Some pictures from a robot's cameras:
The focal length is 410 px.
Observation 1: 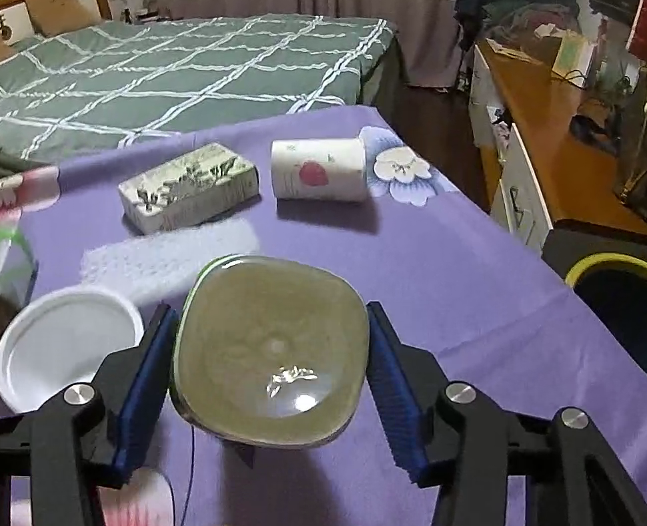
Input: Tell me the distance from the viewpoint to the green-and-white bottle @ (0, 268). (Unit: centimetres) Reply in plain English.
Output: The green-and-white bottle @ (0, 268) sits about 24.5 cm away.
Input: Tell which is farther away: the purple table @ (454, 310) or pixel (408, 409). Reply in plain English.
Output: I'd go with the purple table @ (454, 310).
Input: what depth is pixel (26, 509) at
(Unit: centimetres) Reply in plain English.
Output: The camera is 15.3 cm from pixel (26, 509).
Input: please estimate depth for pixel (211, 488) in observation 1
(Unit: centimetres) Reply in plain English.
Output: It's 19.4 cm away.
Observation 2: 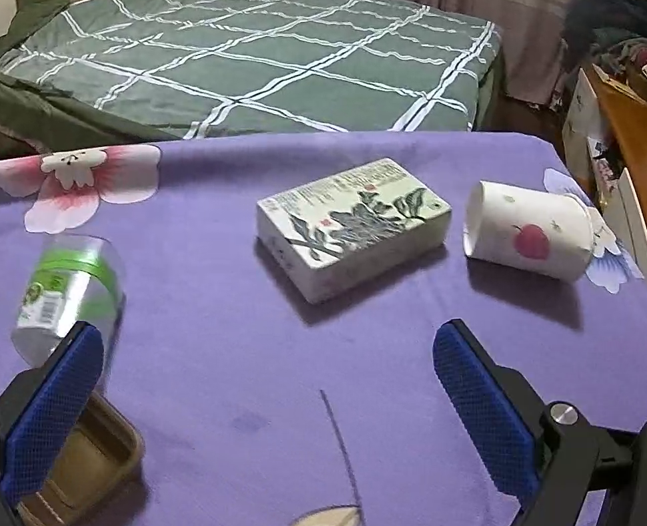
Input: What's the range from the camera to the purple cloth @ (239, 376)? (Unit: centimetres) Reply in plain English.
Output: It's roughly 21.4 cm from the lens.
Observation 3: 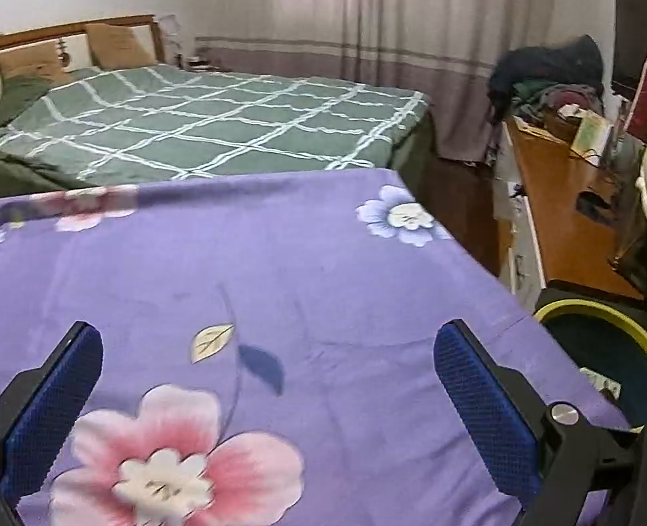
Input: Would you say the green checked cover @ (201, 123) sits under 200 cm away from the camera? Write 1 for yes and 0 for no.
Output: 1
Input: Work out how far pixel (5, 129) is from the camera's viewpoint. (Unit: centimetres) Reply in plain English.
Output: I'd estimate 138.2 cm.
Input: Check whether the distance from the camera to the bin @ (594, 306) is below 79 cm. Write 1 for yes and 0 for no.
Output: 1
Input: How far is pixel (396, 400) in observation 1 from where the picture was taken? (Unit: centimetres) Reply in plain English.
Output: Pixel (396, 400) in observation 1 sits about 8.5 cm away.
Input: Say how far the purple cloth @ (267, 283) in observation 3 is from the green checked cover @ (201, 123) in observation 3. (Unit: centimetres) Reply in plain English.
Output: Looks like 132.5 cm.
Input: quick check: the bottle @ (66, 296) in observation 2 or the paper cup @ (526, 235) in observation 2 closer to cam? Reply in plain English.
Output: The bottle is closer.
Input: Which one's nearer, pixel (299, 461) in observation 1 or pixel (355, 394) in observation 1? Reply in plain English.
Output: The closer one is pixel (355, 394) in observation 1.
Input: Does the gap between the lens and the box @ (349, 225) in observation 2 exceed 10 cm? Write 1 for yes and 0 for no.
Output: 1
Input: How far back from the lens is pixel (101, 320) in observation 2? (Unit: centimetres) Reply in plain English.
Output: That's 19.4 cm.
